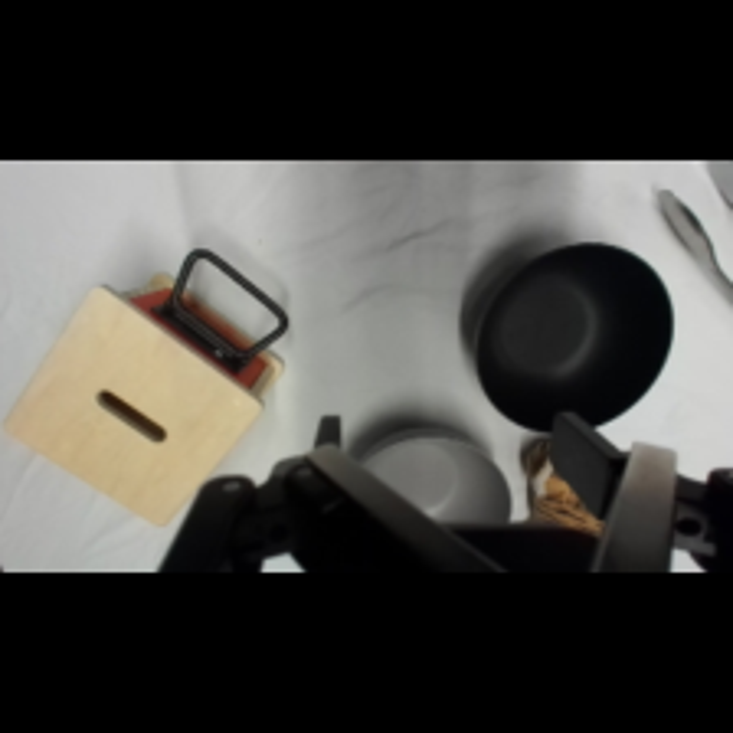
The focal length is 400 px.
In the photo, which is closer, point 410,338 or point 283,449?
point 410,338

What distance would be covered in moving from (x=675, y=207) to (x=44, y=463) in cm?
71.0

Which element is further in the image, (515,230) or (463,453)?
(463,453)

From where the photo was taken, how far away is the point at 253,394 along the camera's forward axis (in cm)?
32.3

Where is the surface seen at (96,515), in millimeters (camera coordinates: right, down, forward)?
(-326, 174, 476)

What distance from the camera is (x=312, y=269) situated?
39.2 centimetres

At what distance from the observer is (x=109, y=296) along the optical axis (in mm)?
294

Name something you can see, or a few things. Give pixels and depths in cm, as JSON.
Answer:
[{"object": "drawer", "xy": [220, 335], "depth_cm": 36.1}]

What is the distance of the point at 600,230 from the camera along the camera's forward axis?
38.6 centimetres

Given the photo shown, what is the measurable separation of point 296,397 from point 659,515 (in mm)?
379

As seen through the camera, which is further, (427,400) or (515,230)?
(427,400)

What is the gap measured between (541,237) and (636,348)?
0.143 meters

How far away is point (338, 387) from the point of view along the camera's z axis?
43.2 cm

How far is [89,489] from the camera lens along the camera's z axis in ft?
1.524

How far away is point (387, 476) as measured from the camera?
1.512ft

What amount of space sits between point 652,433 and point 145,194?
23.26 inches

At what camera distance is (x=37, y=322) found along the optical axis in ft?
1.317

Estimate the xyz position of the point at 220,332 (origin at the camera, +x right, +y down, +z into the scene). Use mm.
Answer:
(-142, -38, 381)
